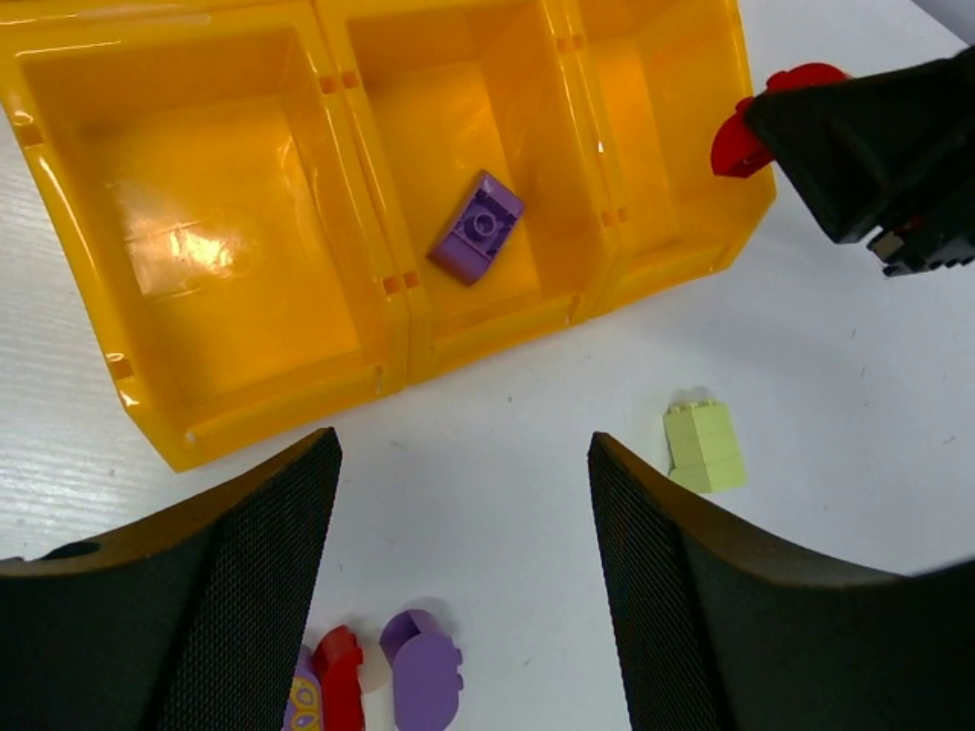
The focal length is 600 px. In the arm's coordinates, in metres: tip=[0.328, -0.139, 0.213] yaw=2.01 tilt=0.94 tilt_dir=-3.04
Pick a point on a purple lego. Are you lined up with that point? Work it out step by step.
Purple lego: at (468, 250)
Going straight down, the gripper lands at: (340, 399)
Offset right in the image: about 0.074 m
Offset up in the image: about 0.082 m
Image right, in the arm's axes = (cos(yaw), sin(yaw)) = (cos(2.01), sin(2.01)) = (-0.425, 0.905)
Image up, in the arm's axes = (-sin(yaw), cos(yaw)) = (-0.905, -0.425)
Move = offset right * image right + offset up * image up = 0.074 * (-0.425, 0.905) + 0.082 * (-0.905, -0.425) = (-0.106, 0.032) m
Goal = tip + move = (0.328, -0.139) + (-0.106, 0.032) = (0.222, -0.107) m
Distance to move = sqrt((-0.106)^2 + 0.032^2) = 0.111 m
Lined up (within 0.02 m)? 0.111 >= 0.02, so no
